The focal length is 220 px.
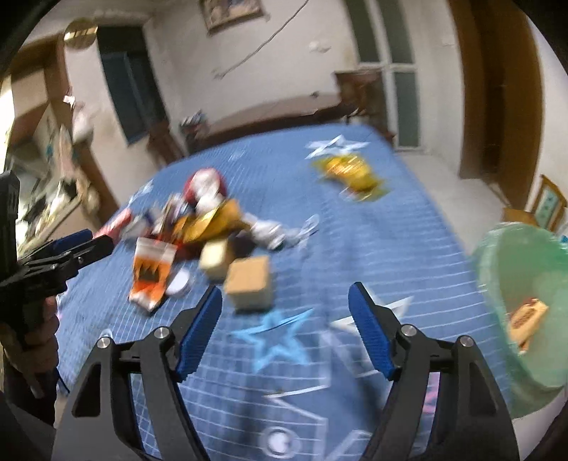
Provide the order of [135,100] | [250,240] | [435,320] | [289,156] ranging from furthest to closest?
[135,100] → [289,156] → [250,240] → [435,320]

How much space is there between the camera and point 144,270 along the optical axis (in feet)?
0.742

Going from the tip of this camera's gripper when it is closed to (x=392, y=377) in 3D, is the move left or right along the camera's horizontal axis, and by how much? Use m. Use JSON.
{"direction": "right", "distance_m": 0.035}

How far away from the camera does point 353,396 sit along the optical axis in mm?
120

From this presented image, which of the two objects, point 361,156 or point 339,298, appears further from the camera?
point 361,156

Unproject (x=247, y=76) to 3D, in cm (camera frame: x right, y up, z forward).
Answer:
(-38.6, 157.7, 173.0)

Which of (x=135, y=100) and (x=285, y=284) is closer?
(x=285, y=284)

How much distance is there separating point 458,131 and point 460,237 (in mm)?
1096

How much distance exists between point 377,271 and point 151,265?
260 mm

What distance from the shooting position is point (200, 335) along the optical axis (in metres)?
0.079

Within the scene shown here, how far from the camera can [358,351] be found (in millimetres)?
147

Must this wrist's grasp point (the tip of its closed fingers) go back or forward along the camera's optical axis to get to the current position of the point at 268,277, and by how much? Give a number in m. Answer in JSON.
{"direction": "forward", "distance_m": 0.067}

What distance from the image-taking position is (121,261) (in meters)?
0.324

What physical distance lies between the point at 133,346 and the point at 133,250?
36.2 centimetres

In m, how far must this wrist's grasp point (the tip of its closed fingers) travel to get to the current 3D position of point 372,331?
0.062

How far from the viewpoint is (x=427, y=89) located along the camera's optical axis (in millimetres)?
1501

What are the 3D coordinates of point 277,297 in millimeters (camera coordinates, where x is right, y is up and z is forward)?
(-9, -62, 206)

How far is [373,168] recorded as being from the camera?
0.361 metres

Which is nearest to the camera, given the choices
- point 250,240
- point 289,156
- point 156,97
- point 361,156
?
point 250,240

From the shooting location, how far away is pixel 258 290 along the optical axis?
0.600 feet

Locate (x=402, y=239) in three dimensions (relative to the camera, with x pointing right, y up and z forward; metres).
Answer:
(0.132, -0.006, 0.222)

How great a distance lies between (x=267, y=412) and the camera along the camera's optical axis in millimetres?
122

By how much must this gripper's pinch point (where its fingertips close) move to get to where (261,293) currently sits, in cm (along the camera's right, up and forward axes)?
(-2.3, -1.5, 5.5)

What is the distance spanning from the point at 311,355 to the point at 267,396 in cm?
4.9

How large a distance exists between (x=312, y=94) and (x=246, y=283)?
194.6cm

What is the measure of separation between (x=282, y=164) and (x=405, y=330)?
17.20 inches

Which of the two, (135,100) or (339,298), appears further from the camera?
(135,100)
